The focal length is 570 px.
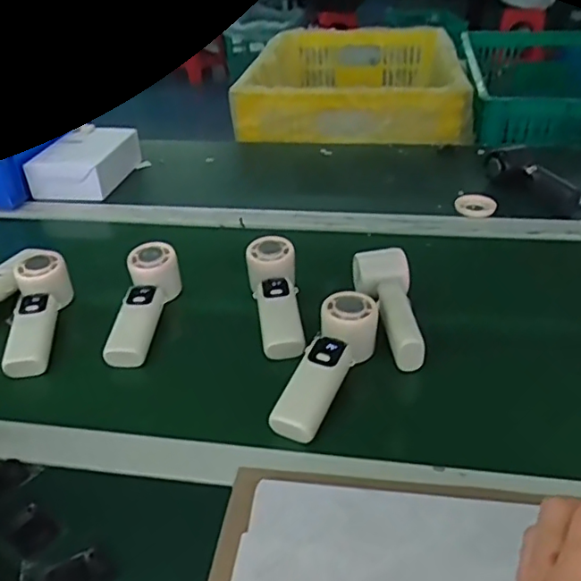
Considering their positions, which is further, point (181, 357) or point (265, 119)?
point (265, 119)

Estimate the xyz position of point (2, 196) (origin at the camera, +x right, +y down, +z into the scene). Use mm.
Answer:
(-448, -147, 888)

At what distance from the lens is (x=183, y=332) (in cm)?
64.0

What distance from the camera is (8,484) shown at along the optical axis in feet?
1.53

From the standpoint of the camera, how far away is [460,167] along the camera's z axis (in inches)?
38.99

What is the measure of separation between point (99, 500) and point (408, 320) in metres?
0.33

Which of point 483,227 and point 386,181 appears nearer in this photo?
point 483,227

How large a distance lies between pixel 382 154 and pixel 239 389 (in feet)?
2.08

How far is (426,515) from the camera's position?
410 millimetres

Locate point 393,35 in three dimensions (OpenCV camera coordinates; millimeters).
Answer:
(287, -711, 1590)

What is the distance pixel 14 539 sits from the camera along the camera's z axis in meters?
0.42

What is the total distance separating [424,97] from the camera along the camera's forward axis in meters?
1.04

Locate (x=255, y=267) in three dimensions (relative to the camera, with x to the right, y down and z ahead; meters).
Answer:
(-0.041, -0.026, 0.659)

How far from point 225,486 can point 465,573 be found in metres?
0.19

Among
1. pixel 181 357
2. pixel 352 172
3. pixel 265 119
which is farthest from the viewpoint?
pixel 265 119

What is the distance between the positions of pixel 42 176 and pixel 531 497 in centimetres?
82.8

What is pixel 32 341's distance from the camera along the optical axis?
0.59m

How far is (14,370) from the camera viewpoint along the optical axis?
57.5 centimetres

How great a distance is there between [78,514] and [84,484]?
0.089 feet

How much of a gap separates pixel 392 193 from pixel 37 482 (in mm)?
675

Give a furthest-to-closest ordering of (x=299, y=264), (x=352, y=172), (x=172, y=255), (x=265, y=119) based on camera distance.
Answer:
1. (x=265, y=119)
2. (x=352, y=172)
3. (x=299, y=264)
4. (x=172, y=255)

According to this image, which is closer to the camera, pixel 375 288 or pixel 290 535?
pixel 290 535

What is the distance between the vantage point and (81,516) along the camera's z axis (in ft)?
1.47
